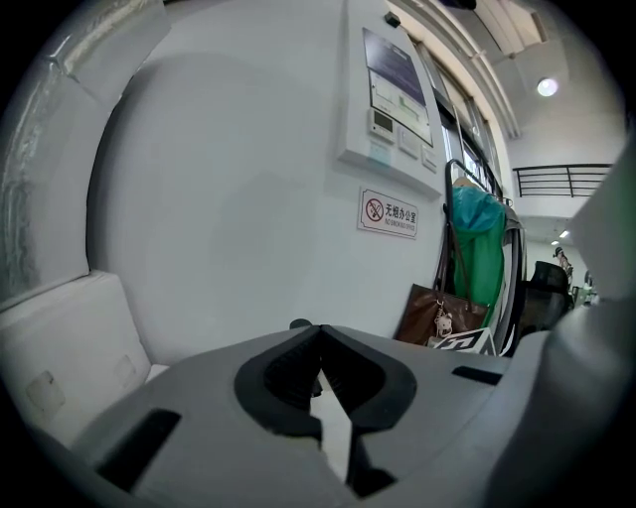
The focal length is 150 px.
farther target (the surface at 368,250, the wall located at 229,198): The surface at 368,250.
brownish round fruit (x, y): Not in the image.
